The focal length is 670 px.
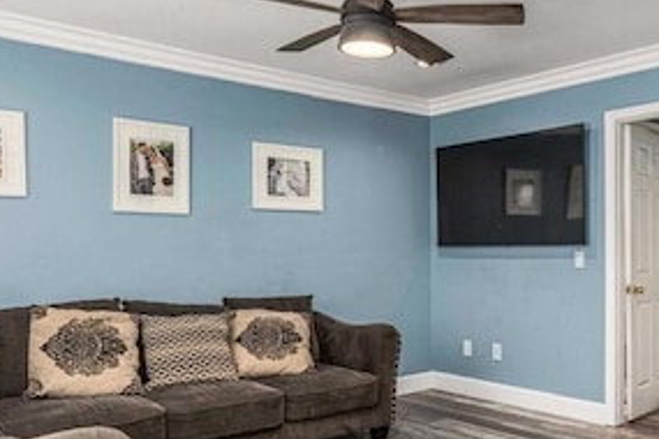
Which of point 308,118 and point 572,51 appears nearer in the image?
point 572,51

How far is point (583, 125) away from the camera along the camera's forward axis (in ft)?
14.9

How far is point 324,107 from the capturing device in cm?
530

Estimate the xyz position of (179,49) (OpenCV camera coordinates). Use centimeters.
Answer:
(-90, -106, 465)

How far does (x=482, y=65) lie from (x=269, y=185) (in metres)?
1.73

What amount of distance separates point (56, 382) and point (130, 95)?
1.83 meters

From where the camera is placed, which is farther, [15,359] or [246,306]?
[246,306]

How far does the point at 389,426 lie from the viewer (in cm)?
428

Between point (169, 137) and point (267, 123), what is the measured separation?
28.1 inches

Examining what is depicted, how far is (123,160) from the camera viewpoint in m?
4.49

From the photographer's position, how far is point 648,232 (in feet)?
15.1

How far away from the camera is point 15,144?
4.18 metres

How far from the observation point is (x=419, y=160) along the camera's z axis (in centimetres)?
578

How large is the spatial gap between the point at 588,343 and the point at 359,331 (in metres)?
1.63

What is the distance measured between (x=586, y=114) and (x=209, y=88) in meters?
2.59

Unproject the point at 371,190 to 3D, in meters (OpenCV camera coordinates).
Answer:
(0.37, -0.22, 5.49)

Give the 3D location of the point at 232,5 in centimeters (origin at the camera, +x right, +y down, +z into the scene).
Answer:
(-46, -109, 377)

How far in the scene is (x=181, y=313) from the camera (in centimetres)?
432

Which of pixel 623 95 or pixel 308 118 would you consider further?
pixel 308 118

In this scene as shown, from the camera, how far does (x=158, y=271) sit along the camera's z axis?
15.0 feet

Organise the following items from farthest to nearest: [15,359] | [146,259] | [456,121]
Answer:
[456,121] → [146,259] → [15,359]

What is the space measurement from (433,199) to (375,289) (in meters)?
0.98

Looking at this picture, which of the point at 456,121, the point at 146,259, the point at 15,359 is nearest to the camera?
the point at 15,359
